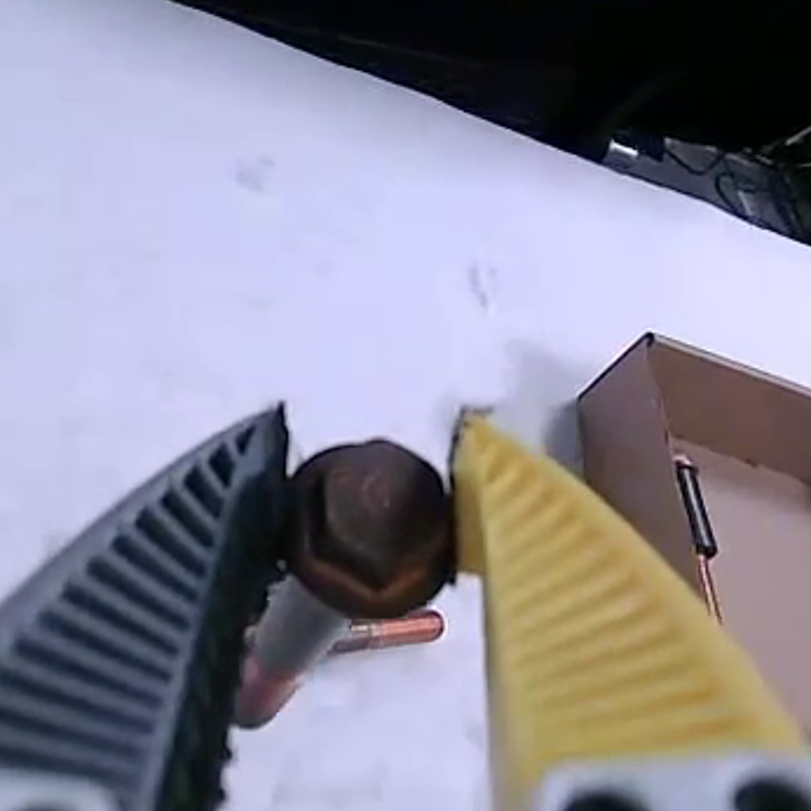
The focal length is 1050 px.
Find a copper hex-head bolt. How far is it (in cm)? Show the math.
Location: (371, 519)
Opposite edges: (367, 444), (367, 617)
Size in the image = 617 - 444 = 173 px
Physical size ≈ 1.9 cm
Distance = focal length * physical size / size in the image = 1050 * 1.9 / 173 = 11.5 cm
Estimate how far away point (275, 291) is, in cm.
39.8
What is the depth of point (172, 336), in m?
0.362
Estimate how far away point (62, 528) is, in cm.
29.9
